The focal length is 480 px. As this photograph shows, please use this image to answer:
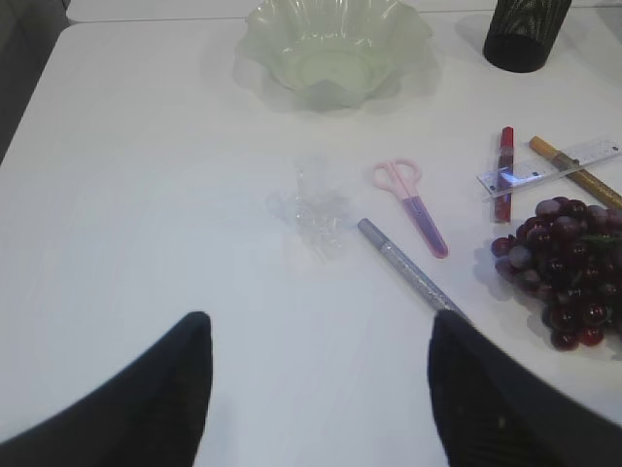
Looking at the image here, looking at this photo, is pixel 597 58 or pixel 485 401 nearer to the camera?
pixel 485 401

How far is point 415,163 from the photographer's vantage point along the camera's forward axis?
19.53 inches

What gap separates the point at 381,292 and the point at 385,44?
0.345 m

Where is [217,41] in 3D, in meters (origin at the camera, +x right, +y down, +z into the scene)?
(-0.125, -0.234, 0.638)

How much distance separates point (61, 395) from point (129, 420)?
1.085ft

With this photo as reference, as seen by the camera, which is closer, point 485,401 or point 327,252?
point 485,401

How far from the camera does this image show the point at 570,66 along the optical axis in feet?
1.989

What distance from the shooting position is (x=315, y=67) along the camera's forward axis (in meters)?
0.598

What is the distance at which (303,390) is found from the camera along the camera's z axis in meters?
0.351

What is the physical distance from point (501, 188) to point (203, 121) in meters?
0.323

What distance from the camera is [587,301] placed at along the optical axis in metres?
0.352

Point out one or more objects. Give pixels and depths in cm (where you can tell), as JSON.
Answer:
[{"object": "gold glue pen", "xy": [575, 176], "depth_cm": 47.7}, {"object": "clear ruler", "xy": [550, 167]}, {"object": "green plate", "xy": [336, 49], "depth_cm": 62.0}, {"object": "red glue pen", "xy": [506, 161], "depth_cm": 48.8}, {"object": "grey glue pen", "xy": [408, 271], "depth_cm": 40.2}, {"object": "crumpled plastic sheet", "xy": [316, 209], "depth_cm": 45.7}]

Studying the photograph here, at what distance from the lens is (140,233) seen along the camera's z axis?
44.0cm

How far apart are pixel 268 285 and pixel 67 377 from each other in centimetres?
16.4

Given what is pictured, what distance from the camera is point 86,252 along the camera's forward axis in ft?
1.401

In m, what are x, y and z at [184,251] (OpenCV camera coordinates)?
(-0.114, 0.030, 0.428)

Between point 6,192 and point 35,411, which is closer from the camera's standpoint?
point 35,411

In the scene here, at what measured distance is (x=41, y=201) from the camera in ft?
1.523
